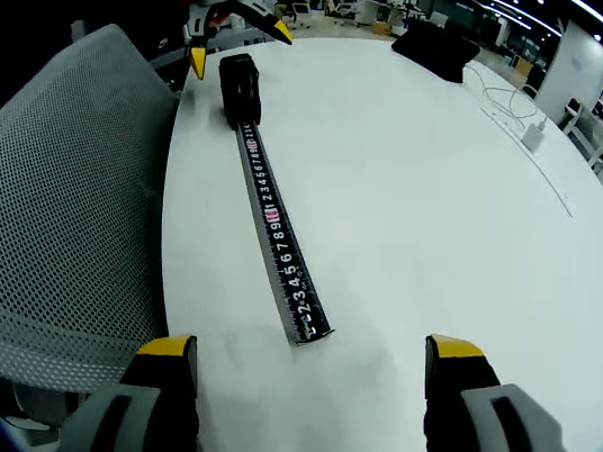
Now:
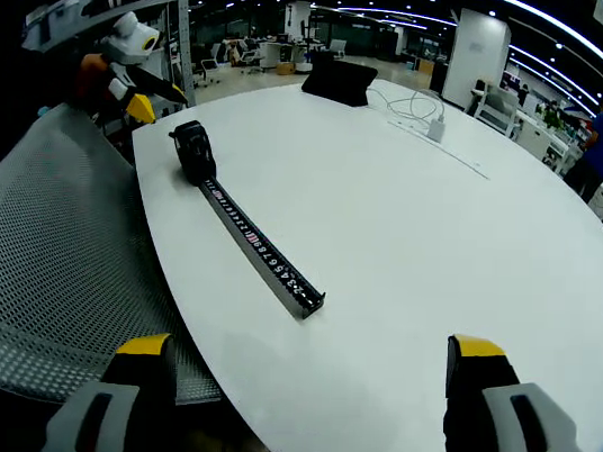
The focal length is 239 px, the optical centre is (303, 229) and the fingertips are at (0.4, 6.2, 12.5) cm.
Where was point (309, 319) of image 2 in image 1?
[306, 348]
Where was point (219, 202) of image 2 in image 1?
[250, 157]
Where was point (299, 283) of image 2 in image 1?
[308, 300]
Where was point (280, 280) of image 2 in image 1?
[285, 288]
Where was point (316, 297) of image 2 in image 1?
[323, 327]
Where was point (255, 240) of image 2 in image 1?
[275, 219]
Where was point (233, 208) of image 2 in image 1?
[264, 168]
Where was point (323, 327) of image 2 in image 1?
[319, 363]
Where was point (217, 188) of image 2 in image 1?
[255, 137]
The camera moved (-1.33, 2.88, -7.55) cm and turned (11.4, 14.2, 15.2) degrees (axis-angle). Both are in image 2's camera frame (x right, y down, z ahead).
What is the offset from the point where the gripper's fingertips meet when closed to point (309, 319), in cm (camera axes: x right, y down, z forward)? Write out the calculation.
In image 1: (306, 348)
Lens distortion: small
With the camera's turn undone = (306, 348) rotated by (-11.4, -14.2, -15.2) degrees = (286, 419)
Parallax in y = 419 - 319 = 100 px
Pixels from centre = 419 - 229 = 190 px
Depth = (focal length * move down - pixels from centre * move ahead) / parallax = (239 * 2.88 - 190 * (-7.55)) / 100 = (688.32 - (-1434.5)) / 100 = 2122.82 / 100 = 21.2 cm
Right of the camera: about 0.6 cm
Down from the camera: about 8.5 cm
From the fingertips = (right, down, depth) - fingertips = (0.6, 8.5, 21.2) - (0.4, 6.2, 12.5) = (0.2, 2.3, 8.7) cm
Between the fingers? no
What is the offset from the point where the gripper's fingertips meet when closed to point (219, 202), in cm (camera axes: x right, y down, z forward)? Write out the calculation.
In image 1: (250, 157)
Lens distortion: small
With the camera's turn undone = (250, 157) rotated by (-11.4, -14.2, -15.2) degrees = (174, 227)
Parallax in x = 174 - 219 = -45 px
Pixels from centre = 174 - 303 = -129 px
Depth = (focal length * move right - pixels from centre * move ahead) / parallax = (239 * (-1.33) - (-129) * (-7.55)) / (-45) = (-317.87 - 973.95) / (-45) = -1291.82 / (-45) = 28.7 cm
Right of the camera: about -10.5 cm
Down from the camera: about -3.3 cm
From the fingertips = (right, down, depth) - fingertips = (-10.5, -3.3, 28.7) - (0.4, 6.2, 12.5) = (-10.9, -9.5, 16.2) cm
Between the fingers? no
